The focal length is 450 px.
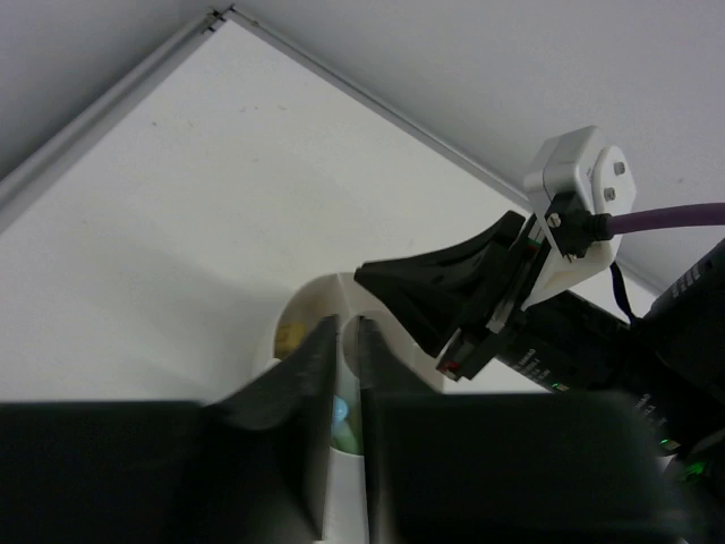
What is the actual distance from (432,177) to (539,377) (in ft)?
1.34

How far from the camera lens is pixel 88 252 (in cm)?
37.5

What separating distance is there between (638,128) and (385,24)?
0.38 meters

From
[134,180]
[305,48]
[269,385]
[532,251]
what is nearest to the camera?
[269,385]

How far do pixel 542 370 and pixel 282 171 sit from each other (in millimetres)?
364

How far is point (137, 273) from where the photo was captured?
38.5cm

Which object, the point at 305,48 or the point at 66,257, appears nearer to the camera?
the point at 66,257

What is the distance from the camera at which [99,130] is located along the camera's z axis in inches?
16.78

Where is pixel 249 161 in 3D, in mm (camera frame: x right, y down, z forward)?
(-128, -122, 486)

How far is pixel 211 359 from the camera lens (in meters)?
0.38

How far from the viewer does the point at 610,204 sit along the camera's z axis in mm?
177

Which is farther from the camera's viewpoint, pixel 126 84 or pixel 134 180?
pixel 126 84

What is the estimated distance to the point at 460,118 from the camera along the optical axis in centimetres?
67.0

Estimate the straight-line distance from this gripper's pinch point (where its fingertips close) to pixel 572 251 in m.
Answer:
0.10

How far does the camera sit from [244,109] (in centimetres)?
51.2

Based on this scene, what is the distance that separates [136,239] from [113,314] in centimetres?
7.2

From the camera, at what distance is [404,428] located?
0.04 meters

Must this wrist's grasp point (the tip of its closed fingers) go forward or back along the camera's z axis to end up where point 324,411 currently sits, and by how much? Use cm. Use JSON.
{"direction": "back", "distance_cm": 3.0}

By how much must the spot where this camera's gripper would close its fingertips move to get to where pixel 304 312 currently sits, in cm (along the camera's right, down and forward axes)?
(-4.2, 1.2, 19.4)

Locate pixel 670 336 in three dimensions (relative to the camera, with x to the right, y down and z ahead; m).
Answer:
(0.139, 0.029, 0.201)

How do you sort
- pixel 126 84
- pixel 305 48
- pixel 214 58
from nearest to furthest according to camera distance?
1. pixel 126 84
2. pixel 214 58
3. pixel 305 48

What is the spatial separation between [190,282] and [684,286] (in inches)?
14.40

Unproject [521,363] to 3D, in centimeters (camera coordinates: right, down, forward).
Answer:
(8.4, 4.9, 23.9)

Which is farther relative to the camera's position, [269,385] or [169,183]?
[169,183]

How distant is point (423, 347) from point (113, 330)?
253mm

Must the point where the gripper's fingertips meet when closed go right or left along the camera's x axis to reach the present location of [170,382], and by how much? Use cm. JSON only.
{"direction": "left", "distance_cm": 15.4}

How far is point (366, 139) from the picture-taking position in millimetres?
578
